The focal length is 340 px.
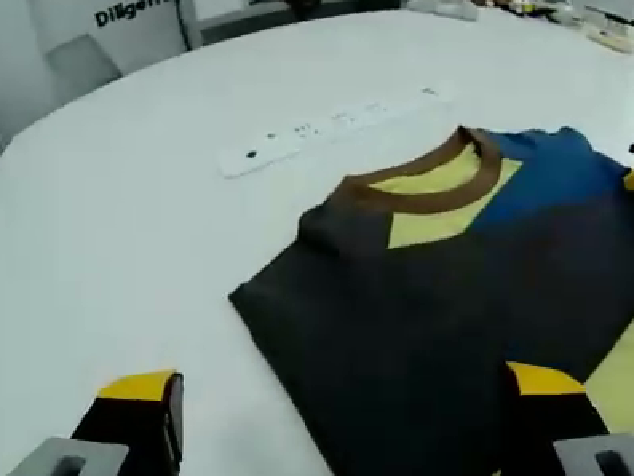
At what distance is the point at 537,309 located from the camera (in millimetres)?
149

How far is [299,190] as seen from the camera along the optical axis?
0.255 m

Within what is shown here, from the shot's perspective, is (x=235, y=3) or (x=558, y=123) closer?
(x=558, y=123)

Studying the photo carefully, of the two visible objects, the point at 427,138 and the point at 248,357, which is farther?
the point at 427,138

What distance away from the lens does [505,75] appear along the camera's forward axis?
40.4cm

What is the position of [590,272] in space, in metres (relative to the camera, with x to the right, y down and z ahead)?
(0.166, 0.024, 0.157)

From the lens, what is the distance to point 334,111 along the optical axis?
0.346 metres

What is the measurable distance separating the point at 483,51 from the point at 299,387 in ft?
2.031

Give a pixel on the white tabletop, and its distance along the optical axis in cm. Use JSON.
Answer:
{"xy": [107, 254], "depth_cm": 23.1}

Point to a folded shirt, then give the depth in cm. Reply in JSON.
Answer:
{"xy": [459, 286], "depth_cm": 16.9}

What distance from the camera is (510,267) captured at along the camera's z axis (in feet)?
0.561

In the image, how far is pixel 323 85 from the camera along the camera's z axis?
0.406 metres

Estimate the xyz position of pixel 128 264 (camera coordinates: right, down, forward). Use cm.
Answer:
(-13.9, 2.1, 22.2)

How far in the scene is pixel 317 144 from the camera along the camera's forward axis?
300 millimetres

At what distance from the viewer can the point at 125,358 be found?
0.553 ft

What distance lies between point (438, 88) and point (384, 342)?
1.134 feet

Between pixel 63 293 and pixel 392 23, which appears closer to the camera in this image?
pixel 63 293

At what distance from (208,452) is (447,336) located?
0.418 ft

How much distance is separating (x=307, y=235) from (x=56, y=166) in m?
0.409
